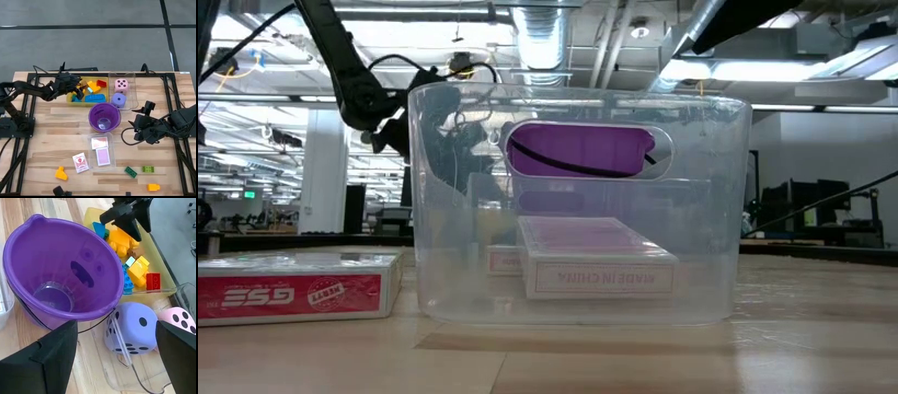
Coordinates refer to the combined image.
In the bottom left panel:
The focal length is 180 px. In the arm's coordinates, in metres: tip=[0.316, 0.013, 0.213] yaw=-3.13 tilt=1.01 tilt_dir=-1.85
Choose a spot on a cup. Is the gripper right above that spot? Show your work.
Cup: at (63, 275)
Going straight down, the gripper lands at: (48, 379)
Error right in the picture ≈ -0.008 m (measured parallel to the ground, though from here the point appears right of the landing spot)
Error up in the picture ≈ 0.186 m
Picture right, in the arm's axes = (cos(yaw), sin(yaw)) = (cos(-3.13), sin(-3.13)) = (-1.000, -0.012)
Picture up, in the arm's axes = (-sin(yaw), cos(yaw)) = (0.012, -1.000)
Move = error right × picture right + error up × picture up = -0.008 × (-1.000, -0.012) + 0.186 × (0.012, -1.000) = (0.010, -0.186) m
New position = tip + move = (0.316, 0.013) + (0.010, -0.186) = (0.326, -0.173) m
Distance to move = √(0.010² + (-0.186)²) = 0.186 m
Lined up (within 0.02 m)? 0.186 ≥ 0.02, so no
